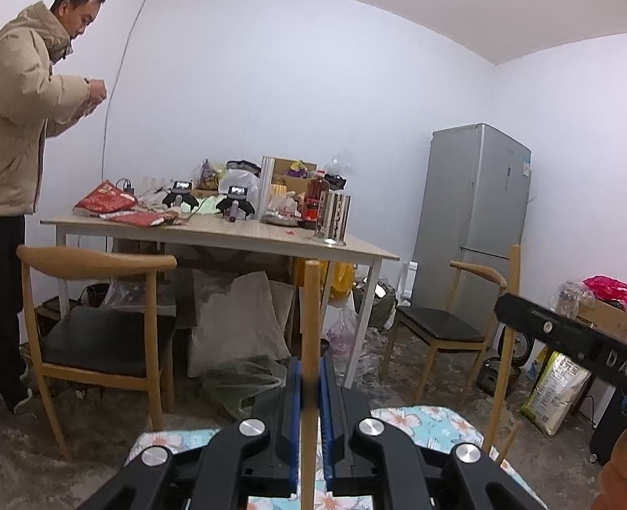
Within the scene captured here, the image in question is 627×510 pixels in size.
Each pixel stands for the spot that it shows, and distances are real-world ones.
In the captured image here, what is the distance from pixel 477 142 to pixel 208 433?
213.7cm

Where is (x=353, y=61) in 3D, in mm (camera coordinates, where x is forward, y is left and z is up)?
(2090, -315, 1530)

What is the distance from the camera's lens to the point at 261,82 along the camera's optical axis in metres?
1.989

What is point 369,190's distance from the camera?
229.5 centimetres

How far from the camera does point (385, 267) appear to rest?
2.373 metres

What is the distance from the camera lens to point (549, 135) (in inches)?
69.96

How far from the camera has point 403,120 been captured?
225.3 cm

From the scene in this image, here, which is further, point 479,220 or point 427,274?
point 427,274

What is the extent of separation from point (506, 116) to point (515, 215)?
1.044 metres

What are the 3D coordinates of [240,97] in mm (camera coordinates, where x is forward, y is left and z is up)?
(1981, 504, 1136)

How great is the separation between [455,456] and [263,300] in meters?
1.490

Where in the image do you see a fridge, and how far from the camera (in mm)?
[471, 205], 1840 mm

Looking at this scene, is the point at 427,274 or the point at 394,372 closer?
the point at 394,372

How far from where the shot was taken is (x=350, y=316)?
1.794 meters

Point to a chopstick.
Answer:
(309,337)

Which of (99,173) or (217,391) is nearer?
(217,391)

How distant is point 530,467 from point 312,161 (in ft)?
7.366

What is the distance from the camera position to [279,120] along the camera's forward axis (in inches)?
81.45

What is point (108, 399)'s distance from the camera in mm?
961
